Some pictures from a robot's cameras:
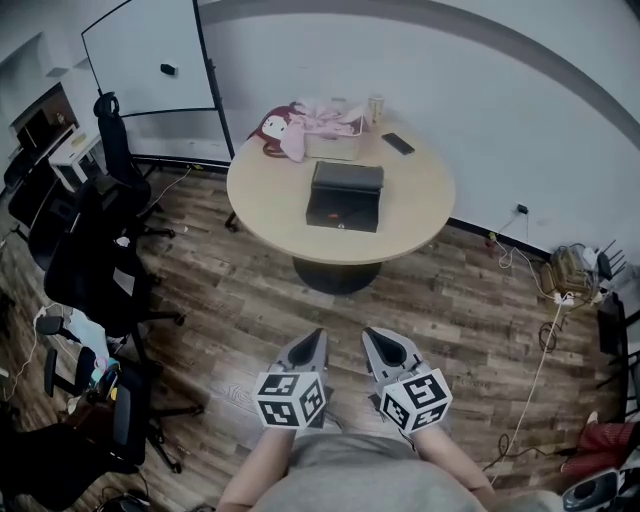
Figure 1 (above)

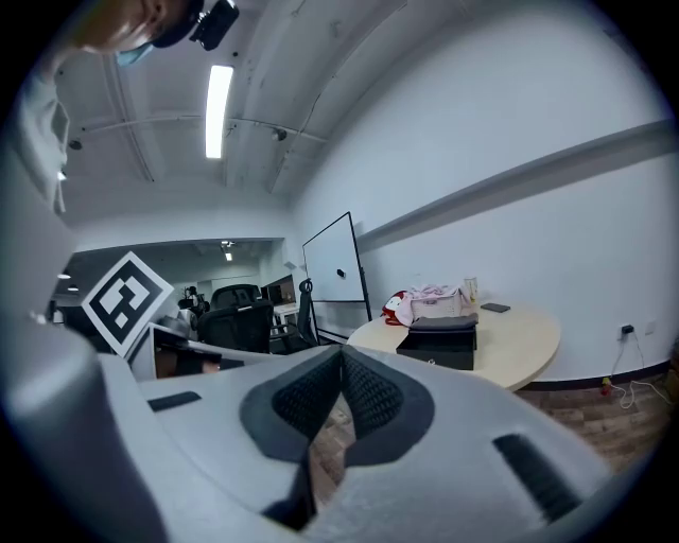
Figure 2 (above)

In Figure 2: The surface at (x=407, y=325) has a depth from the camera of 0.76m.
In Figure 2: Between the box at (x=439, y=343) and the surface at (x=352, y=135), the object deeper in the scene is the surface at (x=352, y=135).
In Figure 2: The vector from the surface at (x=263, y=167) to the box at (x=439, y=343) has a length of 3.36m.
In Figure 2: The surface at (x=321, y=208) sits 2.15m from the camera.
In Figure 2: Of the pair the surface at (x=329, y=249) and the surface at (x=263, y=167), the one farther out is the surface at (x=263, y=167).
